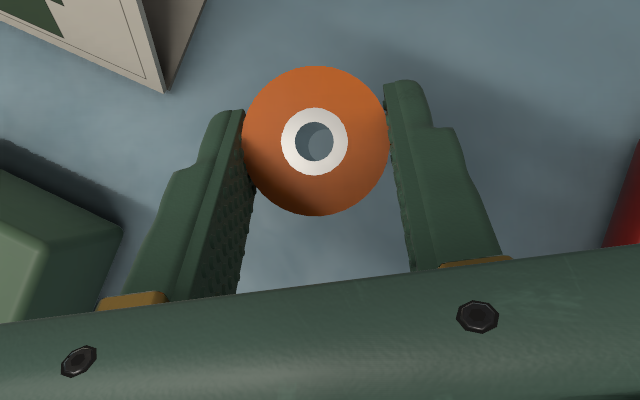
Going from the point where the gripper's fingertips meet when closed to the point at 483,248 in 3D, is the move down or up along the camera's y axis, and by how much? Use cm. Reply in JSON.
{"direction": "down", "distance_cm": 3.0}

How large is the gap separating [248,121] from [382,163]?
0.124 ft

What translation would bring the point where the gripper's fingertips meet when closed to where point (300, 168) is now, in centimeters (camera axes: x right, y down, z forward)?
(-0.5, 1.4, -1.5)

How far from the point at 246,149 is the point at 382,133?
3.7cm

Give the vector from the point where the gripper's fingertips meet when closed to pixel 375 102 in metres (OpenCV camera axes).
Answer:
(0.015, -0.003, -0.018)

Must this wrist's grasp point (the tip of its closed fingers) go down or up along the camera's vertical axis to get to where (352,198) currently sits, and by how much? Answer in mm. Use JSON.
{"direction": "down", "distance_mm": 22}

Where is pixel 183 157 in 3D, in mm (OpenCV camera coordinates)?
(-74, -23, 274)

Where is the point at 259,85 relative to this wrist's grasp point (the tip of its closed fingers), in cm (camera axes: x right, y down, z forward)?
(-3.1, -3.8, 11.6)

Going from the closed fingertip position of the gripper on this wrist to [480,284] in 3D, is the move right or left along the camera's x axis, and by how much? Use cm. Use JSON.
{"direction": "right", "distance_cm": 2.0}

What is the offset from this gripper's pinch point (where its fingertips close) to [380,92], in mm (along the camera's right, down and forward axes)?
(31, -33, 109)

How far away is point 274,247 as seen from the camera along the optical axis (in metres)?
0.27

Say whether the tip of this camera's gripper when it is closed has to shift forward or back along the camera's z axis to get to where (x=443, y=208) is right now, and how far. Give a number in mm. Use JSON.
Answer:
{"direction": "back", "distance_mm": 57}

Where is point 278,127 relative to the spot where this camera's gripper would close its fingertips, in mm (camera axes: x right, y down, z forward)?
(-11, 3, -15)

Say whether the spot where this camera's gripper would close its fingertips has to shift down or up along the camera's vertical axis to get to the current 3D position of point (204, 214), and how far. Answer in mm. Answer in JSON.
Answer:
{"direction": "down", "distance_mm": 25}

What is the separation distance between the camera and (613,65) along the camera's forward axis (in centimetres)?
24.6

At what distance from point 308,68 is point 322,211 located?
3.8 cm

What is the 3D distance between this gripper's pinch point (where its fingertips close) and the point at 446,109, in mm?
126

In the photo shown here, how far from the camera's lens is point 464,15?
25.4 cm

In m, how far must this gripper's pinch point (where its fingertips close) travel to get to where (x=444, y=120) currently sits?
0.12

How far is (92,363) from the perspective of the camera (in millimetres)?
65
